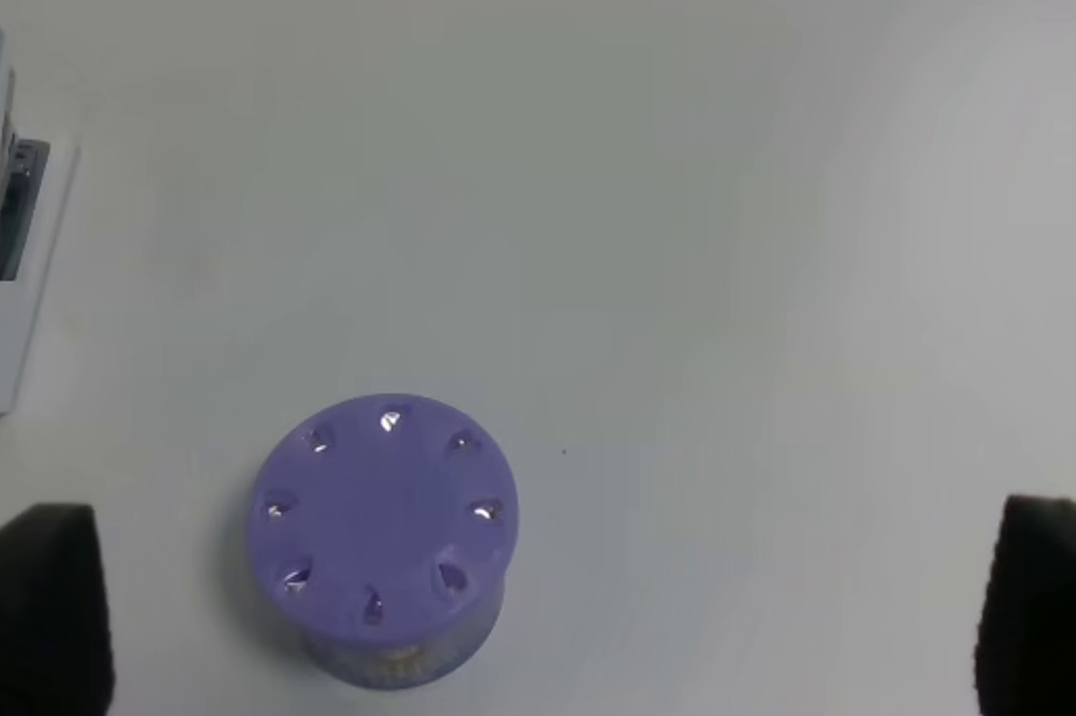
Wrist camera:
estimated width of the purple tub located at (386, 535) = 7.4 cm
sensor-to-purple tub located at (386, 535) distance = 34.7 cm
